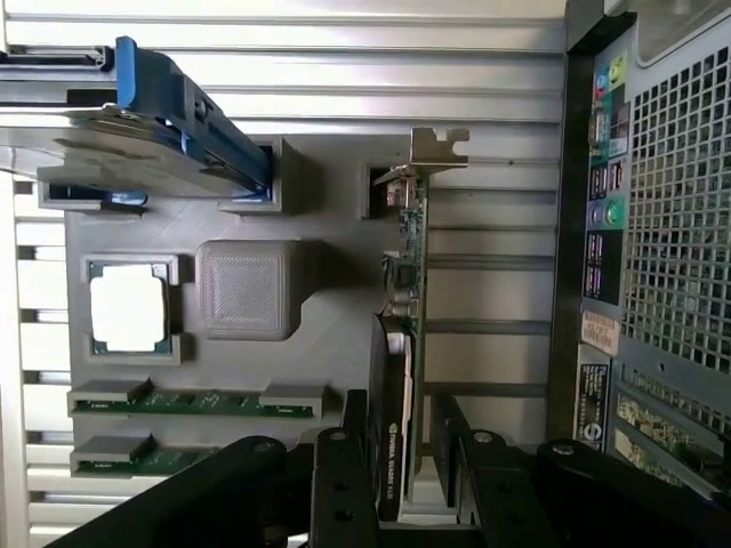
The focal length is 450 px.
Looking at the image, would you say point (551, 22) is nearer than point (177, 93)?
No

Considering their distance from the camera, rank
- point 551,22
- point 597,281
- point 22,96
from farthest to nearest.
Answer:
point 551,22 > point 597,281 > point 22,96

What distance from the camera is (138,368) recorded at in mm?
273

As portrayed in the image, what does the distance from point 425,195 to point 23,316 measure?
266 millimetres

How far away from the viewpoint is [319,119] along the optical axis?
0.268 m

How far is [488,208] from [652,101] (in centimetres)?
9.9

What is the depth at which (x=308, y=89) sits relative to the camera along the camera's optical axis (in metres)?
0.266

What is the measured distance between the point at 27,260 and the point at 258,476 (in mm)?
271

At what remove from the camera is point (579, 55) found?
0.242 m

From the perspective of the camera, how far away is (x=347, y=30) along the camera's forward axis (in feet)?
0.861

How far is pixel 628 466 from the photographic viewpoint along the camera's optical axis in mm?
94

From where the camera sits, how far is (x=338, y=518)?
7.6 cm

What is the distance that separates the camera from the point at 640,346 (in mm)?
197

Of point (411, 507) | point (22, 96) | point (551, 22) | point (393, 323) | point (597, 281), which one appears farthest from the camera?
point (411, 507)

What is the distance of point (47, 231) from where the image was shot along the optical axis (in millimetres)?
276

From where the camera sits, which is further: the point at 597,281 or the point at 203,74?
the point at 203,74

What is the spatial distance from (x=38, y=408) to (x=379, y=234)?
0.806ft

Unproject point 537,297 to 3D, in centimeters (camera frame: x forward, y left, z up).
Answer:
(27.2, -10.5, -1.1)

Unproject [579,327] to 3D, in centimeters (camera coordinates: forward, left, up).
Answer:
(25.5, -12.3, -2.7)

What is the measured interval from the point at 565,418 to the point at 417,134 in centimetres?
20.2

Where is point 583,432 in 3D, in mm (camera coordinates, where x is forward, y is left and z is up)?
(259, -127, -89)

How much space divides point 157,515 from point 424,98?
0.819ft

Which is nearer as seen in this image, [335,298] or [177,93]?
[177,93]
